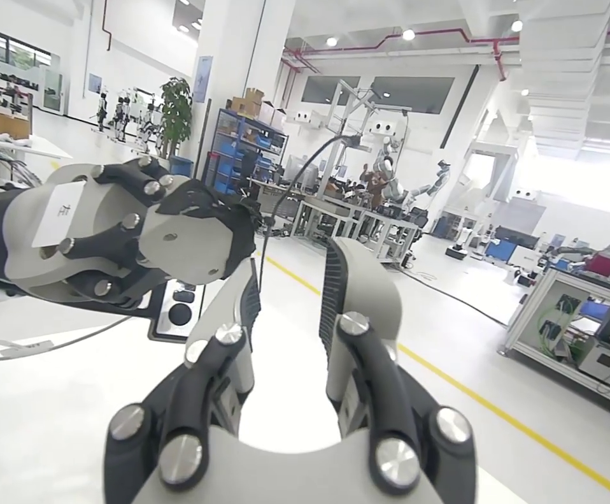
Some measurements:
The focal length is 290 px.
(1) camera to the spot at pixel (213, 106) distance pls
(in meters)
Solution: ~4.770 m
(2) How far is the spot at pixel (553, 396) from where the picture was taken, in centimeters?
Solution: ~237.7 cm
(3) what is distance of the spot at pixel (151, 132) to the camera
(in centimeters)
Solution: ~573.8 cm
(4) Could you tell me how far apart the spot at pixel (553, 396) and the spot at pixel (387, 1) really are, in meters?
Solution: ~6.424 m
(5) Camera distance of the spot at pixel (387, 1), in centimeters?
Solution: ~533.0 cm
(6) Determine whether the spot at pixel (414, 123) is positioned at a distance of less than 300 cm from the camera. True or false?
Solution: false
